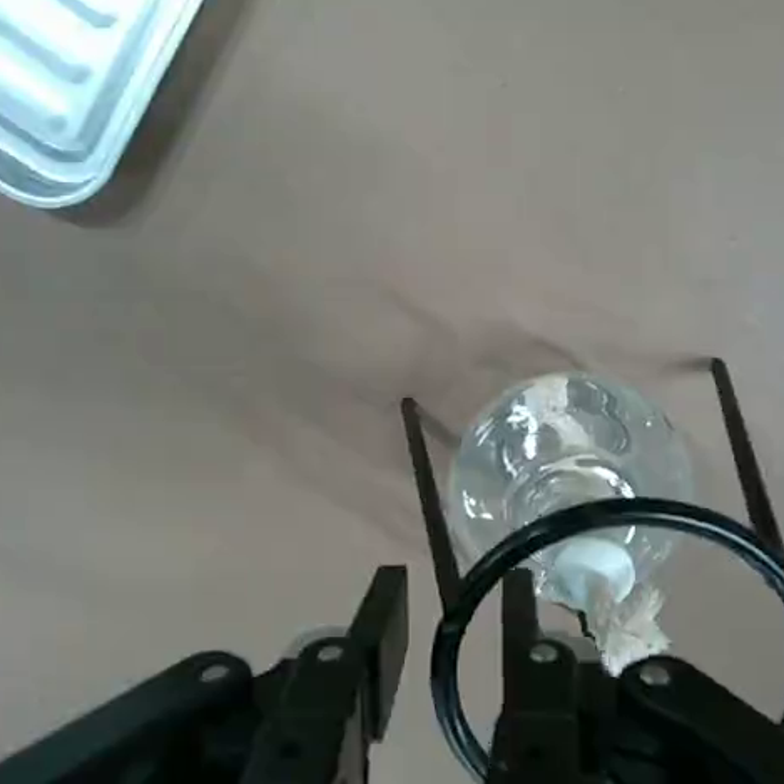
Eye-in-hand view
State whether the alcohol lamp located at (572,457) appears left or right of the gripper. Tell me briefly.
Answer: Pretty sure it's right.
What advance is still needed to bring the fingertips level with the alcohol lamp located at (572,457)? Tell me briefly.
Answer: Roughly 7 centimeters.
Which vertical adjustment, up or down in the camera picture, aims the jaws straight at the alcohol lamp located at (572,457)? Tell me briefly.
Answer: Up.
